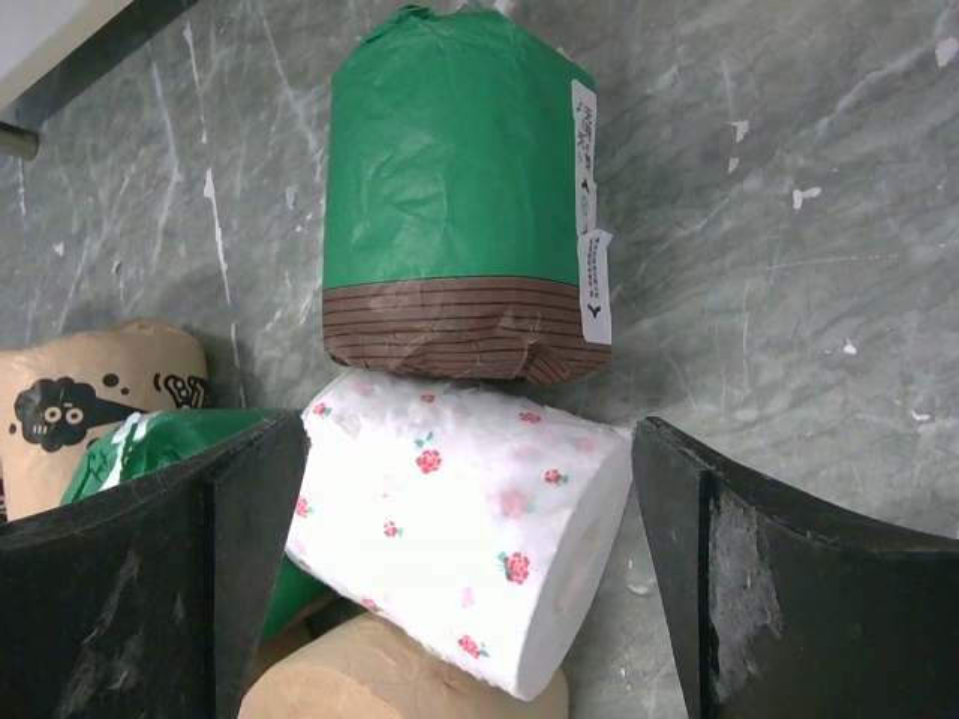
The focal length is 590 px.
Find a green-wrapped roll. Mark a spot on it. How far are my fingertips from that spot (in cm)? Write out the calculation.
Where the fingertips would meet: pixel (478, 422), depth ~ 14.9 cm
Green-wrapped roll: pixel (465, 270), depth ~ 20.7 cm
Ahead = object depth - fingertip depth = 20.7 - 14.9 = 5.8 cm
Right of the fingertips ~ -0.6 cm
Down from the fingertips ~ -4.7 cm
Straight-line distance = sqrt(ahead**2 + right**2 + down**2) = sqrt(5.8**2 + (-0.6)**2 + (-4.7)**2) = 7.5 cm
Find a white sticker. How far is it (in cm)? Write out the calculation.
Pixel: (594, 265)
Edges: (593, 229), (595, 342)
Apparent span = sqrt((595 - 593)**2 + (342 - 229)**2) = 113 px
True span ~ 4.5 cm
Depth = focal length * true span / apparent span = 590 * 4.5 / 113 = 23.5 cm
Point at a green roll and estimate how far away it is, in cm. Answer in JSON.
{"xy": [147, 442], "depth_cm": 23.6}
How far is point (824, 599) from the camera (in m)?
0.065
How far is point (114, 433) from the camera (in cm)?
26.2
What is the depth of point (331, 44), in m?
0.366
